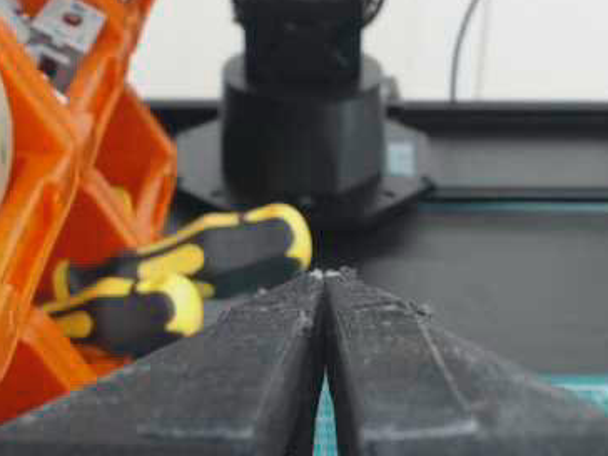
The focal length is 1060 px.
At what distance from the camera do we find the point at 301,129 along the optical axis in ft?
2.519

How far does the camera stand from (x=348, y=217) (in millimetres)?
764

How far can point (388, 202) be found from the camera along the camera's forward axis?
0.781 m

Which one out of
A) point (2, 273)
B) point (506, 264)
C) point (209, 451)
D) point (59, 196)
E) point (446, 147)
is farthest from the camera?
point (446, 147)

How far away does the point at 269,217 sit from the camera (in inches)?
15.90

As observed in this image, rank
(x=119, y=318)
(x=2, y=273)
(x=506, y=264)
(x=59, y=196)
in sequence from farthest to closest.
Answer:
(x=506, y=264) → (x=119, y=318) → (x=59, y=196) → (x=2, y=273)

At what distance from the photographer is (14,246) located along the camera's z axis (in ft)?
0.864

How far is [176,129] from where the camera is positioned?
0.945 metres

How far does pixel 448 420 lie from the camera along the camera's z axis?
91 mm

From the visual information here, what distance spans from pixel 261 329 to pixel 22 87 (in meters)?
0.186

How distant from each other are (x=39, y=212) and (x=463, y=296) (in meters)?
0.462

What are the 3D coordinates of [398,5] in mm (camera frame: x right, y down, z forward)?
(173, -407, 1952)

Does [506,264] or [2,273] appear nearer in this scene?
[2,273]

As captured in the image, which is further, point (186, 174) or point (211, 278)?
point (186, 174)

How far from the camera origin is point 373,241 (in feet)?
2.531

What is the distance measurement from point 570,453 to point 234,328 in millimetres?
55

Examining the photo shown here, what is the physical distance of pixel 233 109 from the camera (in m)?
0.788

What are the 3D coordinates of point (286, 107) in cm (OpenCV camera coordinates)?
(-1.2, -8.6, 76.3)

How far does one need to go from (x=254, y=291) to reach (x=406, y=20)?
1.623m

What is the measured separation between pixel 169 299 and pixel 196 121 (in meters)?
0.585

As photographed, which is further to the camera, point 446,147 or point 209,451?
point 446,147

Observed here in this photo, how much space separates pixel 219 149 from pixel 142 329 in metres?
0.485

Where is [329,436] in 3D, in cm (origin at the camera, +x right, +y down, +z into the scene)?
(1.4, 11.5, 58.4)
